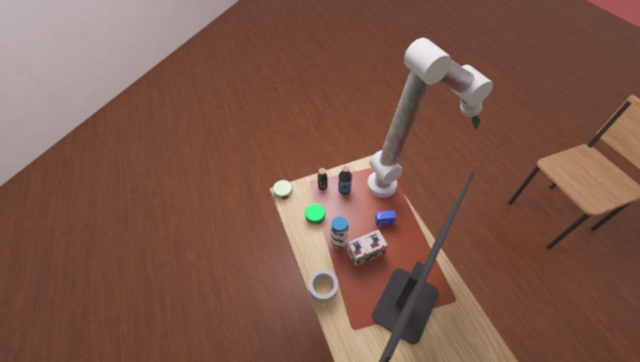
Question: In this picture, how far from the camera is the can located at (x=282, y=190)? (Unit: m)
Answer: 1.41 m.

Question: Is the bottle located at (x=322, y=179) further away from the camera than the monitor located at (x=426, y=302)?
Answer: Yes.

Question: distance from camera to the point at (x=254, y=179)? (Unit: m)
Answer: 2.61 m.

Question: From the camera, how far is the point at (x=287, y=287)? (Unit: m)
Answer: 2.07 m.

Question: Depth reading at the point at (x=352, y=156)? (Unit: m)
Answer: 2.73 m.

